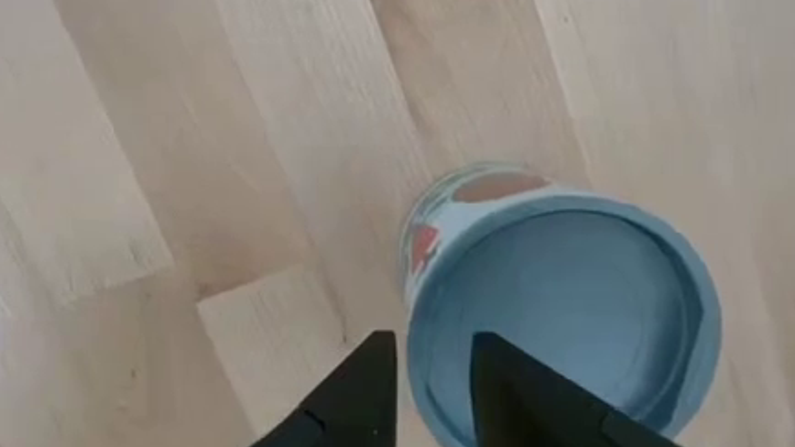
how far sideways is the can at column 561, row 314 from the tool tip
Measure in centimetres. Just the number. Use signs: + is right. +3
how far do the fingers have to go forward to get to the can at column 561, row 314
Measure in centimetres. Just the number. 2
